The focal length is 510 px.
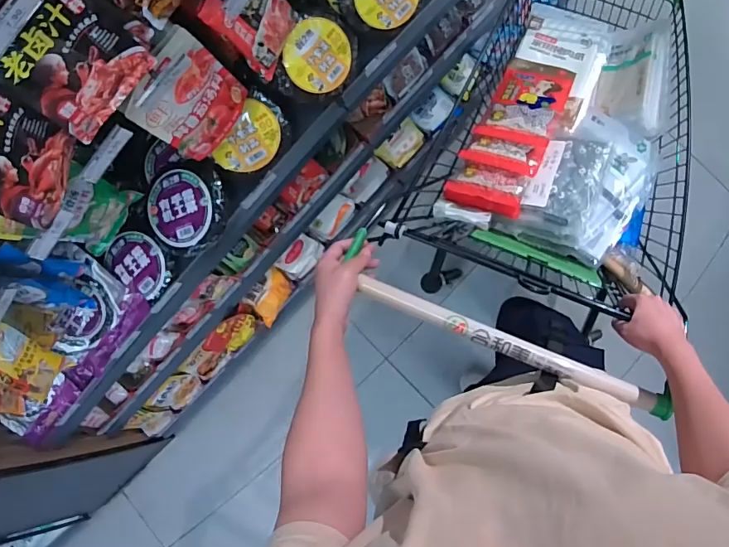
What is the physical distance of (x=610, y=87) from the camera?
99.4 centimetres

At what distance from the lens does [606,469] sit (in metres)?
0.327

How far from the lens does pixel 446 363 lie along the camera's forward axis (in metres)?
1.580

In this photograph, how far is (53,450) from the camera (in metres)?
1.202

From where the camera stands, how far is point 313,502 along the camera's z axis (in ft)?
1.566

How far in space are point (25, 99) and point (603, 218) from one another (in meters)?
0.990

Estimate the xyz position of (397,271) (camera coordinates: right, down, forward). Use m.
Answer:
(0.104, -0.006, 1.589)

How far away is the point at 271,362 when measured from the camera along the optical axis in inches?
63.07

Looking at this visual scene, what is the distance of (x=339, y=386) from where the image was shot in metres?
0.597

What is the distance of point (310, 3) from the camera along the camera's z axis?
38.46 inches

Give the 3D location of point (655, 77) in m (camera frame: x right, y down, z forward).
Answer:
(0.620, -0.381, 0.876)

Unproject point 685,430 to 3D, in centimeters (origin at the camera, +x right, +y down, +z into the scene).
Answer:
(36.4, 18.1, 46.9)

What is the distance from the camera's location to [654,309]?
63.4cm
